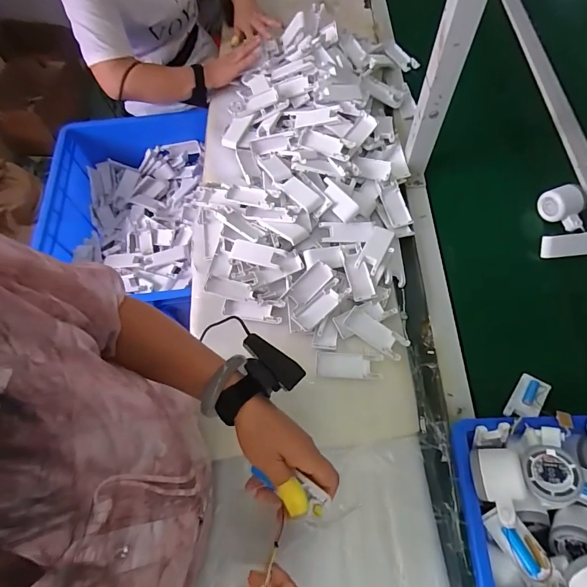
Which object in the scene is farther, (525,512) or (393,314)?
(393,314)

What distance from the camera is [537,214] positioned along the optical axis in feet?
2.378

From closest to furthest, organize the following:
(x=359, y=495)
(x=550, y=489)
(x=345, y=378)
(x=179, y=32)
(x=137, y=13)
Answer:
1. (x=550, y=489)
2. (x=359, y=495)
3. (x=345, y=378)
4. (x=137, y=13)
5. (x=179, y=32)

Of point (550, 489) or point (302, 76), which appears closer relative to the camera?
point (550, 489)

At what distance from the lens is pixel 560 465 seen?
0.426 m

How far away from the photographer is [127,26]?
79.4 centimetres

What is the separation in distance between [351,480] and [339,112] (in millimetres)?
658

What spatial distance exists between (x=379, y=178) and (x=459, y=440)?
1.545 ft

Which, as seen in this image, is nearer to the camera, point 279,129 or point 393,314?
point 393,314

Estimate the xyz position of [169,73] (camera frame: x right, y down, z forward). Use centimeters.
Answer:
(-26.3, -46.6, 79.3)

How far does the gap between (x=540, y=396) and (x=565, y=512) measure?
0.492 ft

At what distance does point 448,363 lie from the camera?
59.9 cm

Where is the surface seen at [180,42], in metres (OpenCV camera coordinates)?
(-0.297, -0.660, 0.985)

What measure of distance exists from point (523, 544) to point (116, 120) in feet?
3.734

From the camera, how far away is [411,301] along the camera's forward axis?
645 millimetres

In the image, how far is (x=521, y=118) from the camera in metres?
0.848

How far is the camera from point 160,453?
0.311 m

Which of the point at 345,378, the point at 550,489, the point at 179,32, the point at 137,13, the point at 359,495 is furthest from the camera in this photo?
the point at 179,32

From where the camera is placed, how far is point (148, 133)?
97.1 centimetres

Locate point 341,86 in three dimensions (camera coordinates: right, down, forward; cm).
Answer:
(9.8, -42.1, 76.5)

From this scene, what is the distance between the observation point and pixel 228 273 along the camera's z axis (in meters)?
0.659

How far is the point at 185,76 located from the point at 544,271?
0.816m

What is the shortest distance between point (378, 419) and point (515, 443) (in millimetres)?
179
